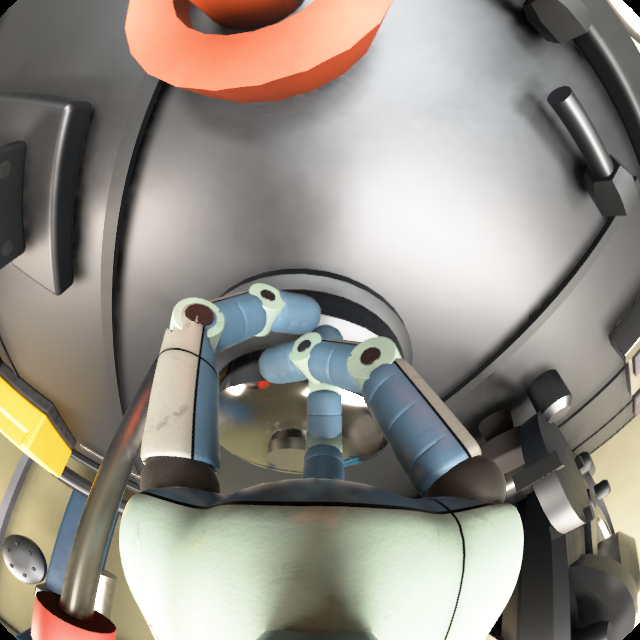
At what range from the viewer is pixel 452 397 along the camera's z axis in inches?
11.10

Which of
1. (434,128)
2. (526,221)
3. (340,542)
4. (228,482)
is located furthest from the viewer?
(228,482)

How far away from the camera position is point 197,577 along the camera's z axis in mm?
18

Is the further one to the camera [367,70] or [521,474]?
[521,474]

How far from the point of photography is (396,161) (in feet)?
0.499

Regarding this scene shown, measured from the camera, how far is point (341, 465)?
0.109 m

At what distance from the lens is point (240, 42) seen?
0.239ft

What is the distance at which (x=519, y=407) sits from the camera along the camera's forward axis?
0.327 m

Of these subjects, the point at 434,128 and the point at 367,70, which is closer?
the point at 367,70

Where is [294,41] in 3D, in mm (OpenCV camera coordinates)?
(-12, -130, 74)

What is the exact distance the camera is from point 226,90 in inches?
3.61

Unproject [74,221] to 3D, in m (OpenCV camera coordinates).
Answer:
(-0.242, -0.097, 0.169)

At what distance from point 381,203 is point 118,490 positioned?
0.251 meters

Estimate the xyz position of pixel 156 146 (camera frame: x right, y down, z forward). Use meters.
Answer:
(-0.122, -0.129, 0.141)

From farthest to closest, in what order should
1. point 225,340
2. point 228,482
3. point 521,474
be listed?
1. point 228,482
2. point 521,474
3. point 225,340

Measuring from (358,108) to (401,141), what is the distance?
3.6 cm

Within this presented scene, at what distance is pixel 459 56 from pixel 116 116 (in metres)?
0.256

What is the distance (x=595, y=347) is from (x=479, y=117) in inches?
15.21

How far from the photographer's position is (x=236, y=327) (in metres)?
0.087

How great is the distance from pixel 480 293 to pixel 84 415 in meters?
0.765

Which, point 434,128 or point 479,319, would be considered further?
point 479,319

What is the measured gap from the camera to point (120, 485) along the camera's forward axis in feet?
0.334

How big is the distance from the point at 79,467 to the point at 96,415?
2.280 m
